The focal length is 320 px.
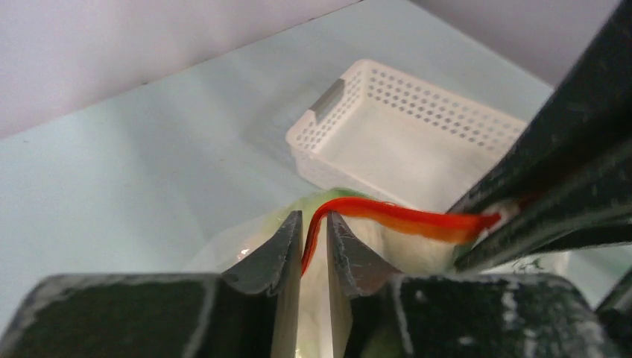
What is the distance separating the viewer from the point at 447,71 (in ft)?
2.047

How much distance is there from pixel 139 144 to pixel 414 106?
0.447 metres

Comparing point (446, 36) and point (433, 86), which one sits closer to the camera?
point (433, 86)

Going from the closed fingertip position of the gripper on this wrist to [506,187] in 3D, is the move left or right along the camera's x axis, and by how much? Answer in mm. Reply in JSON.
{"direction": "right", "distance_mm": 63}

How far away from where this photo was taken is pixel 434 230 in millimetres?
122

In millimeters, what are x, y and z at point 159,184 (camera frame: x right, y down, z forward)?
(-235, 8, 474)

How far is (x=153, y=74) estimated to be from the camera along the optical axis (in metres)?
0.608

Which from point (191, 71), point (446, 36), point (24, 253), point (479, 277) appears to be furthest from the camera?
point (446, 36)

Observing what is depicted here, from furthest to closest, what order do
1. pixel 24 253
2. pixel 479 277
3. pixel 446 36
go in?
pixel 446 36 > pixel 24 253 > pixel 479 277

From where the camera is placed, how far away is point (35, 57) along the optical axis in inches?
19.09

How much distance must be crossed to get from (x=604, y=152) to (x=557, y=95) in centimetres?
2.0

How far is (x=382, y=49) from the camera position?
2.180ft

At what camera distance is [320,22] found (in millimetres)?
724

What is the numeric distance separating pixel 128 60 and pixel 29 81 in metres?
0.146

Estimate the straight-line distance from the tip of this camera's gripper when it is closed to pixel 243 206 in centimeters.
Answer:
32.1

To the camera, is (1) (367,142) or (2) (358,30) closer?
(1) (367,142)

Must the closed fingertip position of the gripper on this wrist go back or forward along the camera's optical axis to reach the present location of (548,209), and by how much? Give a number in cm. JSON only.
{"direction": "back", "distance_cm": 5.6}

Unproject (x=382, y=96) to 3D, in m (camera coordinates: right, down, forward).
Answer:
(0.107, -0.138, 0.534)

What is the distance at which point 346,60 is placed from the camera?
0.644m

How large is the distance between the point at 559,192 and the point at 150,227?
1.507 ft

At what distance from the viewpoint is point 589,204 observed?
8.6 centimetres

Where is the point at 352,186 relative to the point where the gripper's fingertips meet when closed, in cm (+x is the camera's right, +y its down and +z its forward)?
(4.4, -1.0, 25.8)

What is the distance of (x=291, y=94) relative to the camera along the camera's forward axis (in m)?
0.586

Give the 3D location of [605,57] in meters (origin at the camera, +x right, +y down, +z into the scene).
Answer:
(0.073, -0.031, 0.080)

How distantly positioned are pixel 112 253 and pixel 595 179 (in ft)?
1.591

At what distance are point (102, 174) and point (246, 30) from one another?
1.286 feet

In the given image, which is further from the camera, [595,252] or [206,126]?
[206,126]
